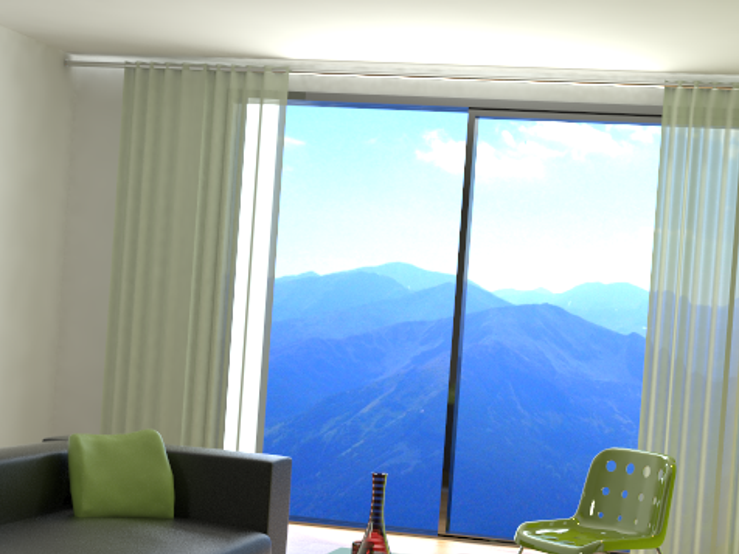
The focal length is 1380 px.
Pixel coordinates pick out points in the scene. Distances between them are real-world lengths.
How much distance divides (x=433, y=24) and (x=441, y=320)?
24.6ft

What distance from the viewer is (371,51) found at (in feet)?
24.5

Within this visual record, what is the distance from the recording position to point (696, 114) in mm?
7249

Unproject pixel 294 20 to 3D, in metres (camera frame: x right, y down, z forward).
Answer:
(-0.36, -1.25, 6.85)

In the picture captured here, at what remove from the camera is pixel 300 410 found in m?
13.8

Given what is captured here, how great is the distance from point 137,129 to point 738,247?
3501mm

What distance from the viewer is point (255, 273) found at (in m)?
7.91

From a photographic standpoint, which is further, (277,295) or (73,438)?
(277,295)

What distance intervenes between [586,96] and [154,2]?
7.82ft

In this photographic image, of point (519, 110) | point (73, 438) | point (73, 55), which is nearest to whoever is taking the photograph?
point (73, 438)

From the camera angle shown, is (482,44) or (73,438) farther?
(482,44)

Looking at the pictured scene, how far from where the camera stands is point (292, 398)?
1377 centimetres

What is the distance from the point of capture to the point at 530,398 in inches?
542

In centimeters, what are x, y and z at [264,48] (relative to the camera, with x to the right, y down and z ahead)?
(-56, -124, 765)

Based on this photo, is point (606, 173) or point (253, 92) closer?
point (253, 92)

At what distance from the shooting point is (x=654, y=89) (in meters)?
7.46

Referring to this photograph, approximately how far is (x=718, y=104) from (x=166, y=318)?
10.9ft

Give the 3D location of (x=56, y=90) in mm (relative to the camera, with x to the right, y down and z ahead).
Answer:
(-1804, -1075, 8245)

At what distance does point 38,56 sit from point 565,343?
7109mm

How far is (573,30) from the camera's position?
6.48m

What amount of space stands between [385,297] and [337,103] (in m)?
6.06

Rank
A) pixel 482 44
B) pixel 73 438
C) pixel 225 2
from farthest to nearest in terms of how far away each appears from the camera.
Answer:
pixel 482 44 → pixel 225 2 → pixel 73 438

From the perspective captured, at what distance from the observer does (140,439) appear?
18.3ft
